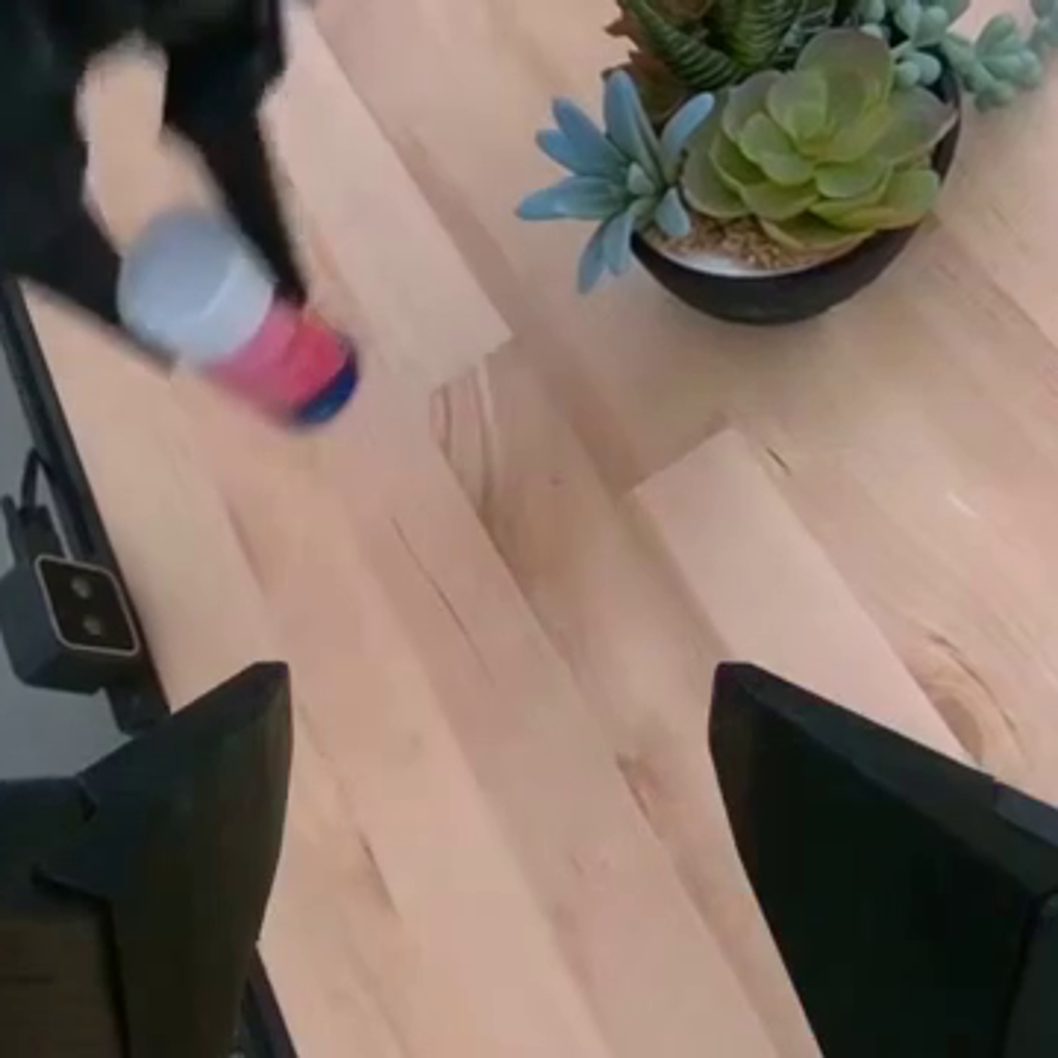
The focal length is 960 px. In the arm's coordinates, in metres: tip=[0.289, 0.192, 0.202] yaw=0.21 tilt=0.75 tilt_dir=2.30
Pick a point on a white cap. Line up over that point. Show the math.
White cap: pixel (189, 289)
Where the gripper would land: (748, 765)
Offset right in the picture ~ -0.106 m
Offset up in the picture ~ 0.112 m
Picture right, in the arm's axes = (cos(yaw), sin(yaw)) = (cos(0.21), sin(0.21)) = (0.978, 0.208)
Picture up, in the arm's axes = (-sin(yaw), cos(yaw)) = (-0.208, 0.978)
Move = offset right * picture right + offset up * picture up = -0.106 * (0.978, 0.208) + 0.112 * (-0.208, 0.978) = (-0.127, 0.087) m
Goal = tip + move = (0.289, 0.192) + (-0.127, 0.087) = (0.162, 0.279) m
Length of the move = sqrt((-0.127)**2 + 0.087**2) = 0.154 m
Lined up already (within 0.02 m)? 0.154 >= 0.02, so no
